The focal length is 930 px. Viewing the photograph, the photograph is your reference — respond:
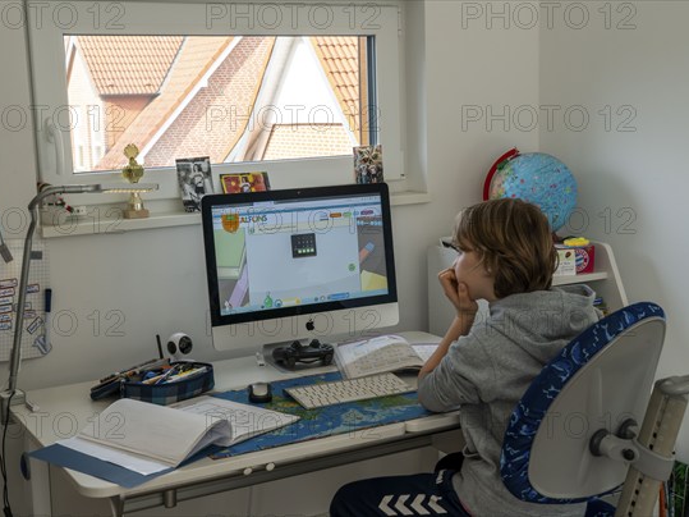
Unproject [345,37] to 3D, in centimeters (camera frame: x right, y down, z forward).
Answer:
(0, -69, 292)

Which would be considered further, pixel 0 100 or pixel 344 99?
pixel 344 99

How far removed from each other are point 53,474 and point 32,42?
115 cm

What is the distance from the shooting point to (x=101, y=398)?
2.26 m

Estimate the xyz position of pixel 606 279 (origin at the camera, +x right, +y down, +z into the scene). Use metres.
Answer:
(0.79, 0.06, 2.81)

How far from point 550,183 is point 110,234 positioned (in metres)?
1.28

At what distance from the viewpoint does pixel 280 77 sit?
2812 millimetres

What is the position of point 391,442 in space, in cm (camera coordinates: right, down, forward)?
(12, 46, 234)

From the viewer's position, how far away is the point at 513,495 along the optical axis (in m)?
1.82

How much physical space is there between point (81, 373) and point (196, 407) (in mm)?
512

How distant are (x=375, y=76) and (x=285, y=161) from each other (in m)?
0.42

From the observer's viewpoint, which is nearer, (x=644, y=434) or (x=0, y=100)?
(x=644, y=434)

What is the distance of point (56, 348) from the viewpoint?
8.05ft

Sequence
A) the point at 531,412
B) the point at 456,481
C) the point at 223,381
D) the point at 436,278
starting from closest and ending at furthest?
1. the point at 531,412
2. the point at 456,481
3. the point at 223,381
4. the point at 436,278

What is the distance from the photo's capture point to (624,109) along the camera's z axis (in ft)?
9.24

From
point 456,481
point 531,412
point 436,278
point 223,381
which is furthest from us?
point 436,278

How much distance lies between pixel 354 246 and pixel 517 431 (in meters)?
0.96

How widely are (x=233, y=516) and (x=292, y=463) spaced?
649 mm

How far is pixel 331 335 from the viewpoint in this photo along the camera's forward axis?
278cm

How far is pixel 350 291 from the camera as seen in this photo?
8.40 ft

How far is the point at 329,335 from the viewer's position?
2.72 meters

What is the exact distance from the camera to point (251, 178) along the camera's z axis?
273cm

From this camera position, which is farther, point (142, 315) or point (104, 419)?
point (142, 315)
